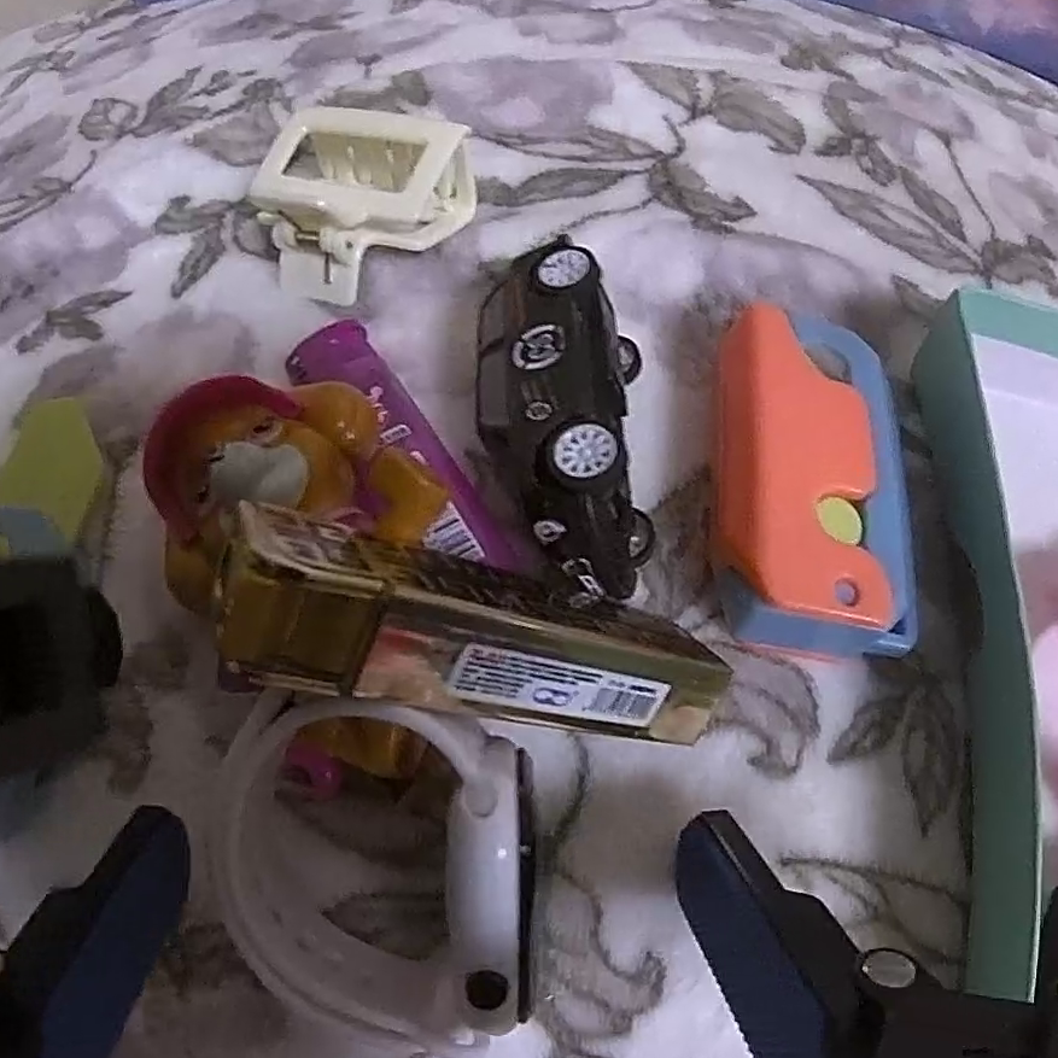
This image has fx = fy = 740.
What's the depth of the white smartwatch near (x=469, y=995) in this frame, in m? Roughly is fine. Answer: ~0.09 meters
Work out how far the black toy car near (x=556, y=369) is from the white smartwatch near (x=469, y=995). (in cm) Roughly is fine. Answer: ~10 centimeters
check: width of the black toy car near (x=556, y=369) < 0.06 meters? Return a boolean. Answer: True
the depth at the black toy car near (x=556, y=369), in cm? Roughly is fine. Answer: ~12 centimeters
